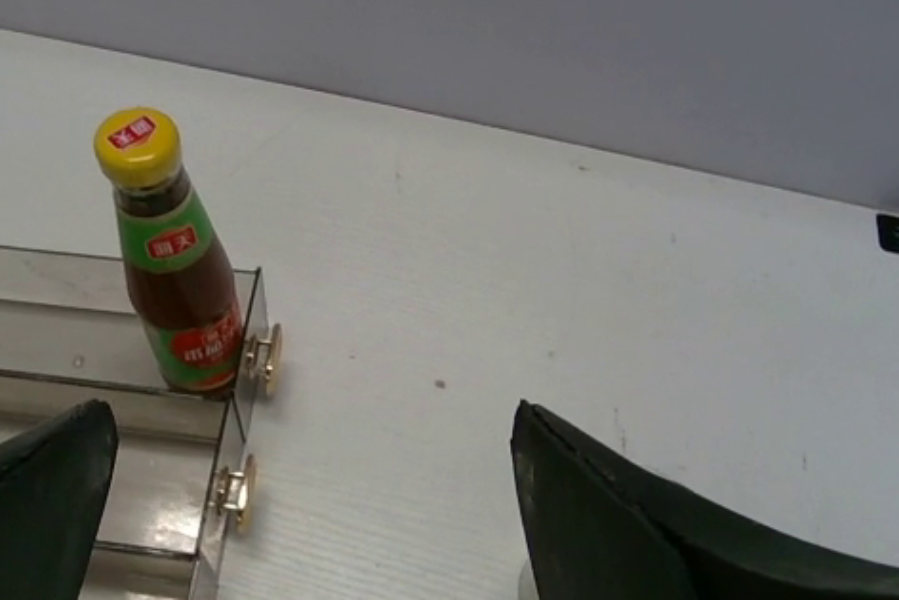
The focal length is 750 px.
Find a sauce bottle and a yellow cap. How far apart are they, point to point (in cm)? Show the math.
Sauce bottle: at (176, 261), depth ≈ 32.9 cm
Yellow cap: at (138, 145), depth ≈ 28.5 cm
Difference in the image plane ≈ 4.0 cm
Depth difference = 32.9 − 28.5 = 4.4 cm
Straight-line distance = √(difference in the image plane² + depth difference²) = √(4.0² + 4.4²) = 5.9 cm
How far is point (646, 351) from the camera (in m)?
0.463
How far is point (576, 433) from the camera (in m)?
0.124
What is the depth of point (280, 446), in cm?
42.9
